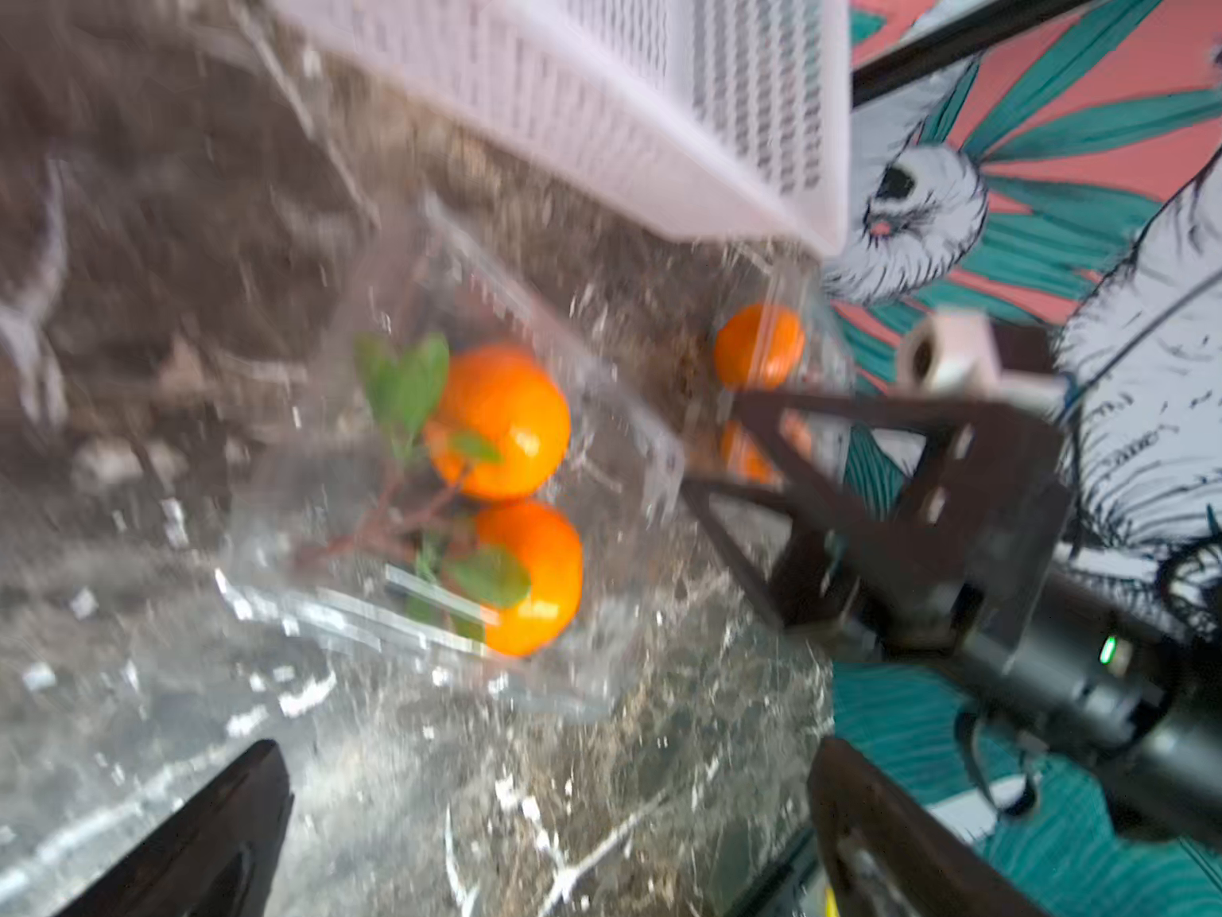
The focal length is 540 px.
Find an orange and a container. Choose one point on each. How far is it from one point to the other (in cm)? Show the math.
Orange: at (739, 336), depth ≈ 38.5 cm
Container: at (352, 522), depth ≈ 21.3 cm
Difference in the image plane ≈ 24.3 cm
Depth difference = 38.5 − 21.3 = 17.2 cm
Distance = √(difference in the image plane² + depth difference²) = √(24.3² + 17.2²) = 29.8 cm
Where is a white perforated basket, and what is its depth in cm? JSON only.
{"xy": [718, 167], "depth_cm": 24.0}
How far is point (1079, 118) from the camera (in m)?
0.492
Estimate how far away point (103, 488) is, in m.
0.161
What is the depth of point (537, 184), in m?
0.287
